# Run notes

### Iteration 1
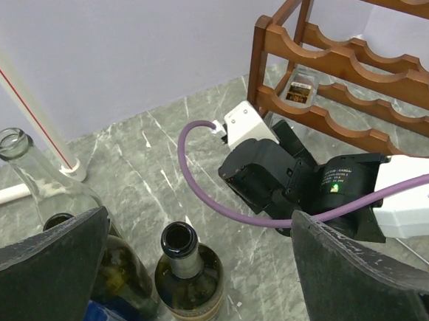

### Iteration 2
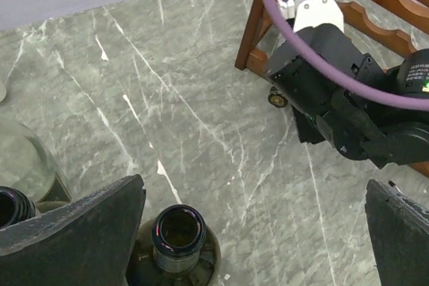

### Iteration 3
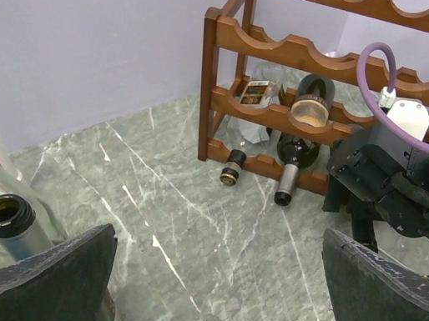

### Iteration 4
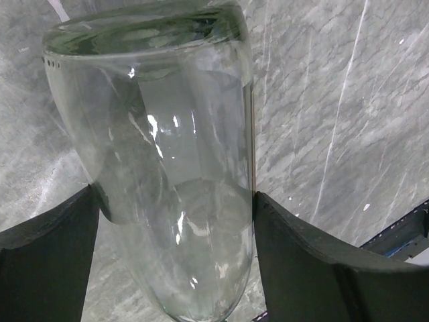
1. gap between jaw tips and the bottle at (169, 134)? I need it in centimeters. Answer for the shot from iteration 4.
4.1 cm
